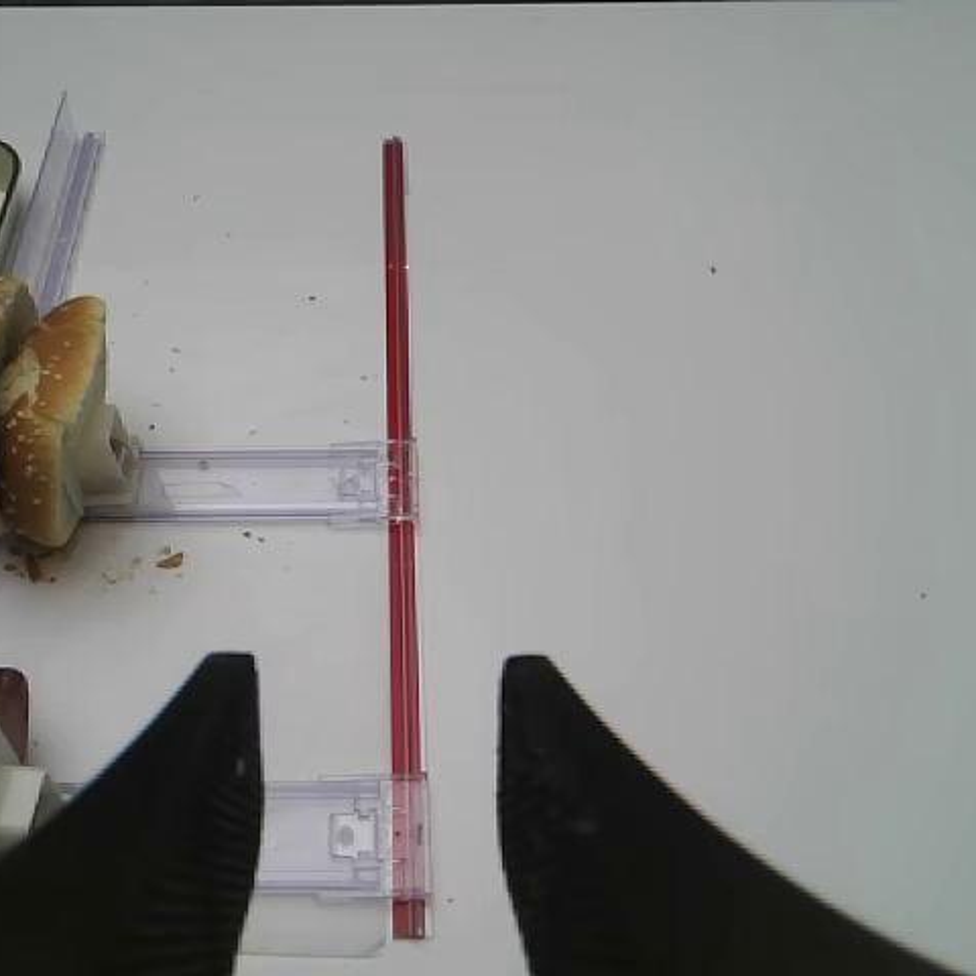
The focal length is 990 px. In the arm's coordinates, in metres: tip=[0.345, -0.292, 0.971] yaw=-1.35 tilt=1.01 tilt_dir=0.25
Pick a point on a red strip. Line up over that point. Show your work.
Red strip: at (401, 529)
Where the gripper would land: (414, 970)
Offset right in the image ≈ -0.001 m
Offset up in the image ≈ 0.150 m
Image right, in the arm's axes = (cos(yaw), sin(yaw)) = (cos(-1.35), sin(-1.35)) = (0.219, -0.976)
Image up, in the arm's axes = (-sin(yaw), cos(yaw)) = (0.976, 0.219)
Move = offset right · image right + offset up · image up = -0.001 · (0.219, -0.976) + 0.150 · (0.976, 0.219) = (0.146, 0.034) m
Target = tip + move = (0.345, -0.292) + (0.146, 0.034) = (0.491, -0.258) m
Length of the move = √(0.146² + 0.034²) = 0.150 m
Lined up before the move (within 0.02 m)? 0.150 ≥ 0.02, so no
